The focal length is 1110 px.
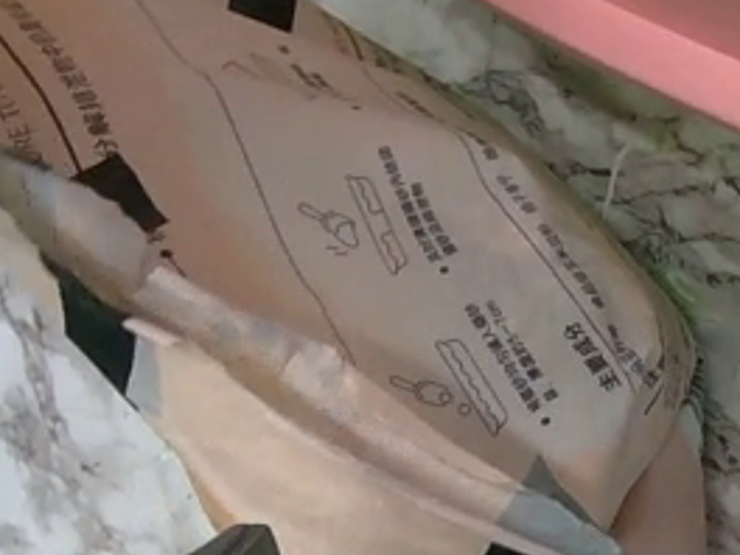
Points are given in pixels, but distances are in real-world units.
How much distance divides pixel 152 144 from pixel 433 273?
0.208ft

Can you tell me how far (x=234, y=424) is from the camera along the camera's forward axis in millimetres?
194

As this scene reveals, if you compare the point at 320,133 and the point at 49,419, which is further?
the point at 49,419

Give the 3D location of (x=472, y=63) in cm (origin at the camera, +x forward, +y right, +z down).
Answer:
(39.1, 3.6, -7.3)

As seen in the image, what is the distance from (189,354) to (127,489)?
0.984ft

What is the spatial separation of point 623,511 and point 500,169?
86 millimetres

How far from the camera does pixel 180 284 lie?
0.675ft

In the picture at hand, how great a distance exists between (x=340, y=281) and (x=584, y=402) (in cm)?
5.7

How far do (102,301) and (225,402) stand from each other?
0.03 meters

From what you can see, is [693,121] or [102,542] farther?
[102,542]

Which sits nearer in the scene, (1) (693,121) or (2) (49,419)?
(1) (693,121)

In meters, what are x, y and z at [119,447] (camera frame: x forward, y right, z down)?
(0.489, -0.105, 0.073)

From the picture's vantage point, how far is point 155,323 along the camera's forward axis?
0.660ft

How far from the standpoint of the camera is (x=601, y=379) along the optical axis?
0.23m

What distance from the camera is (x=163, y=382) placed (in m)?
0.20

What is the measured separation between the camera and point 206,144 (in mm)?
249

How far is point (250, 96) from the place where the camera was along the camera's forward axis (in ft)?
0.86

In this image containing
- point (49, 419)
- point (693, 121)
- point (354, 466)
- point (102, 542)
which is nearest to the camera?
point (354, 466)

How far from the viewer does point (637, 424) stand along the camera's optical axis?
0.23m

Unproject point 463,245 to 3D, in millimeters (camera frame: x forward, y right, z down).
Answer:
(249, 21, -7)

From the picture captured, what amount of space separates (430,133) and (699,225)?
0.09m

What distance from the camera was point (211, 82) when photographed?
262 millimetres

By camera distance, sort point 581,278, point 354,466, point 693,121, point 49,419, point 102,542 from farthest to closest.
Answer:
point 49,419 > point 102,542 > point 693,121 > point 581,278 > point 354,466
